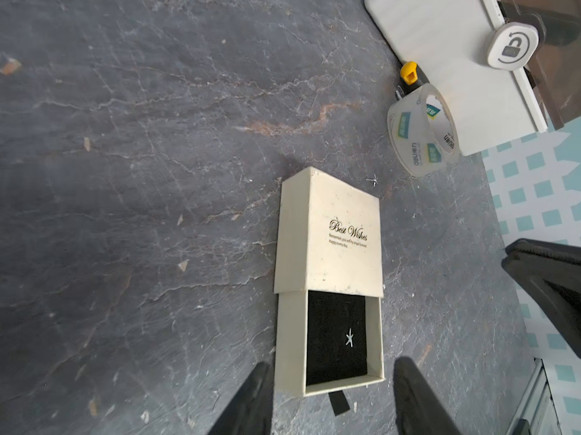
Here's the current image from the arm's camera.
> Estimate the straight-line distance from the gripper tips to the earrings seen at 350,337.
Roughly 0.113 m.
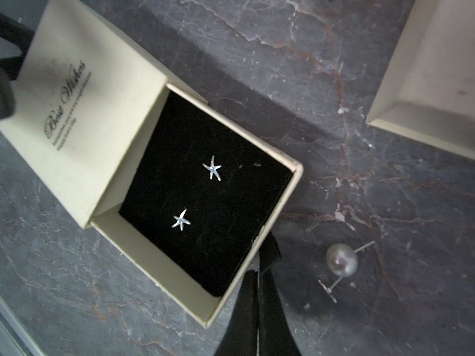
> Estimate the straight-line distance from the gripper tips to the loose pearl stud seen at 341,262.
Roughly 0.041 m.
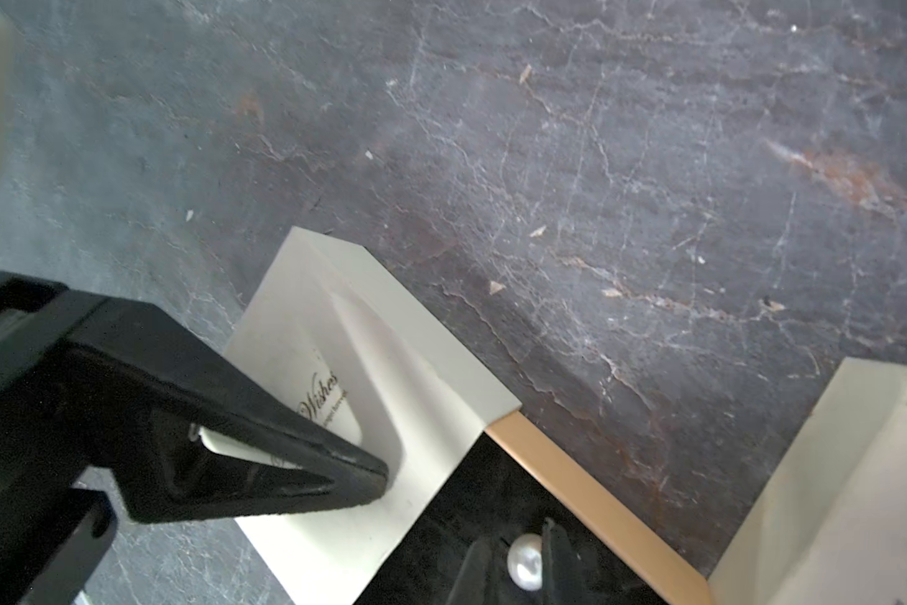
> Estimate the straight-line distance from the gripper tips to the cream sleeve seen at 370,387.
Roughly 0.068 m.
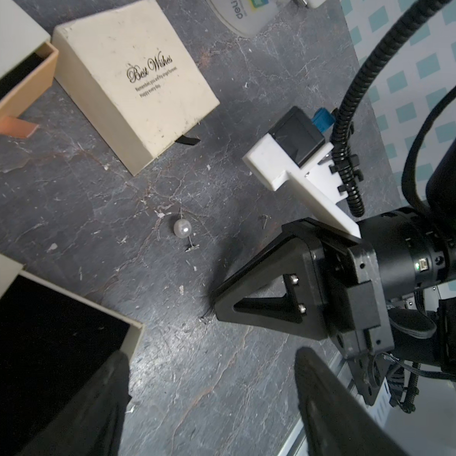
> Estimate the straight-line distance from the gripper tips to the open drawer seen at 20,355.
Roughly 0.088 m.
